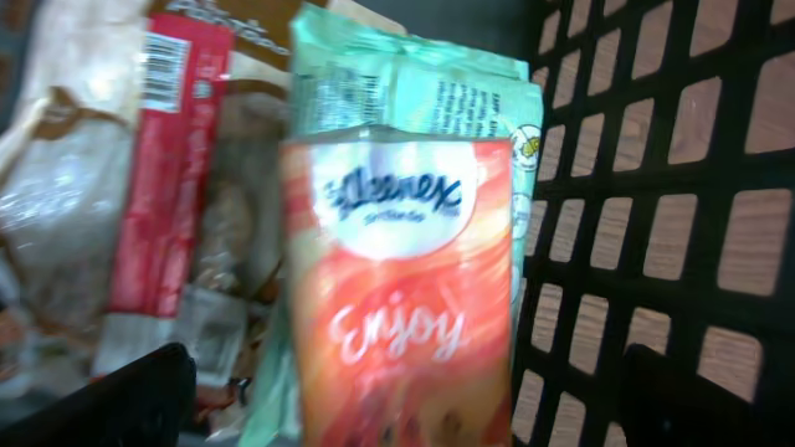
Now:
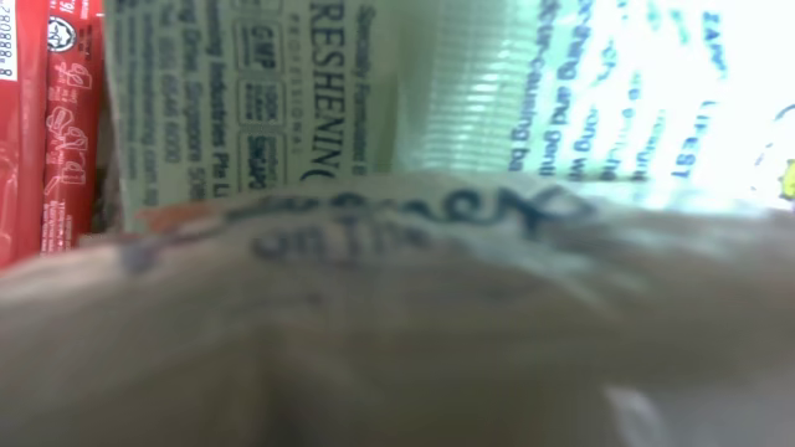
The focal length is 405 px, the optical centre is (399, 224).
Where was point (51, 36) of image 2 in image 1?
[197, 90]
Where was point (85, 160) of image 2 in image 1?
[206, 159]
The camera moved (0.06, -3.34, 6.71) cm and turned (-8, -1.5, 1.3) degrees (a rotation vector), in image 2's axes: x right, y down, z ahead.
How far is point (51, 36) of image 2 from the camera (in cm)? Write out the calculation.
Match in image 1: (197, 90)
Lens distortion: small
Without the rotation = (197, 90) rotated by (8, 1.5, -1.3) degrees = (195, 31)
Parallax in x = 195 - 51 = 144 px
Pixels from centre = 195 - 399 = -204 px
Depth = (focal length * move right - pixels from centre * move ahead) / parallax = (405 * 0.06 - (-204) * 6.71) / 144 = (24.3 - (-1368.84)) / 144 = 1393.14 / 144 = 9.7 cm
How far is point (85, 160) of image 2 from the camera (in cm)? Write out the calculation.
Match in image 1: (206, 159)
Lens distortion: small
Without the rotation = (206, 159) rotated by (8, 1.5, -1.3) degrees = (211, 105)
Parallax in x = 211 - 85 = 126 px
Pixels from centre = 211 - 399 = -188 px
Depth = (focal length * move right - pixels from centre * move ahead) / parallax = (405 * 0.06 - (-188) * 6.71) / 126 = (24.3 - (-1261.48)) / 126 = 1285.78 / 126 = 10.2 cm
